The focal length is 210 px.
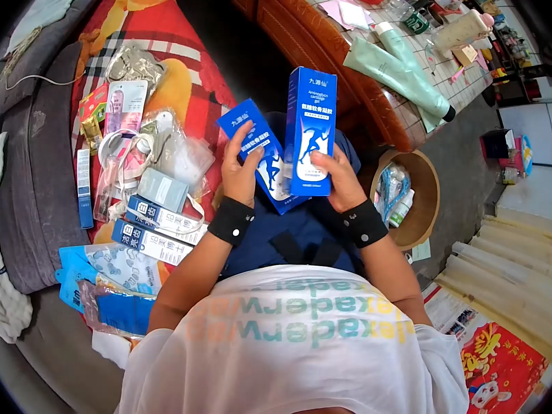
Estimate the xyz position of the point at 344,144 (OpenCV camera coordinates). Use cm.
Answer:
(13.9, -12.9, 40.5)

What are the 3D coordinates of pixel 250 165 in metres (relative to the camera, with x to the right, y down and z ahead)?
(-0.036, -0.058, 0.294)

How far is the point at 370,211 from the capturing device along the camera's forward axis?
29.3 cm

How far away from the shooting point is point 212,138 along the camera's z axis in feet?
1.318

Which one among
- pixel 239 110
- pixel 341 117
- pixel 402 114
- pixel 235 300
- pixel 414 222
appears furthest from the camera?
pixel 414 222

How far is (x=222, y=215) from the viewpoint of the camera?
297 mm

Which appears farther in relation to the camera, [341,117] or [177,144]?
[341,117]

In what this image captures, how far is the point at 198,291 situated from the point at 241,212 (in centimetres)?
13.3

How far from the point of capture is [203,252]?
0.930 ft

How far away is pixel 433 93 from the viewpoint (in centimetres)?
29.9

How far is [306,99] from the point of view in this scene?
261 millimetres

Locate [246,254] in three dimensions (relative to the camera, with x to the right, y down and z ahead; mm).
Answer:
(-49, 79, 343)

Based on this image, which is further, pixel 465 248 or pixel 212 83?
pixel 465 248

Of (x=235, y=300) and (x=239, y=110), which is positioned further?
(x=239, y=110)

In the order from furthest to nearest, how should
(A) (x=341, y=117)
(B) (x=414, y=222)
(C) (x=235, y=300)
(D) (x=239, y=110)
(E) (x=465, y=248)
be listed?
(E) (x=465, y=248), (B) (x=414, y=222), (A) (x=341, y=117), (D) (x=239, y=110), (C) (x=235, y=300)

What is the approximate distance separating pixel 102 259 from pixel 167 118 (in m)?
0.341

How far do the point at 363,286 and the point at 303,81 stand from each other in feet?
0.888

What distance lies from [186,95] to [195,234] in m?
0.288

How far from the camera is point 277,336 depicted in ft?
0.537

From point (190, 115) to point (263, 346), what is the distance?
0.422 metres

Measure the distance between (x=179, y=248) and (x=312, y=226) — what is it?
0.858 feet

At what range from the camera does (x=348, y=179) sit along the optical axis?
0.936 ft

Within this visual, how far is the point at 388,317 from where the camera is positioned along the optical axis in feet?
0.557
